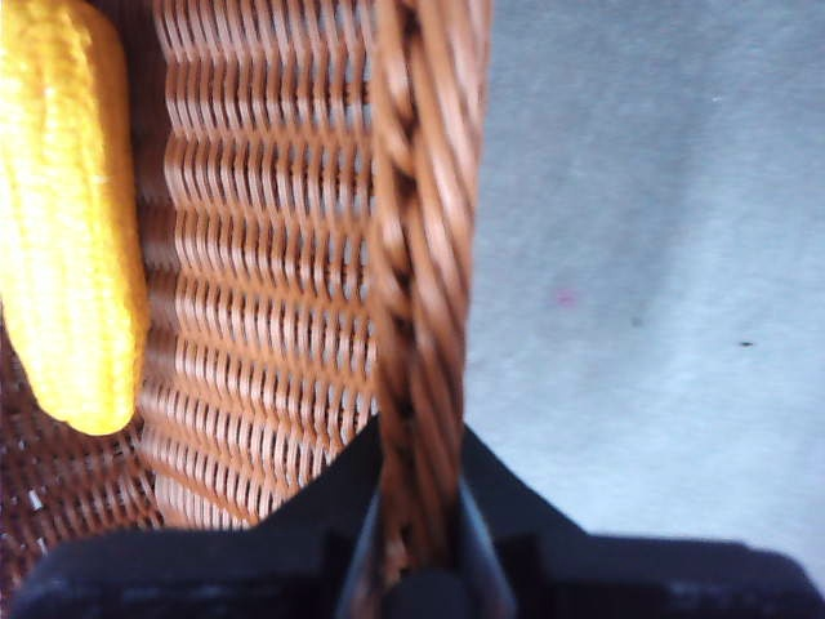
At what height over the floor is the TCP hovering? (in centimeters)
~18.1 centimeters
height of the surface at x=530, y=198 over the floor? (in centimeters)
~0.0 centimeters
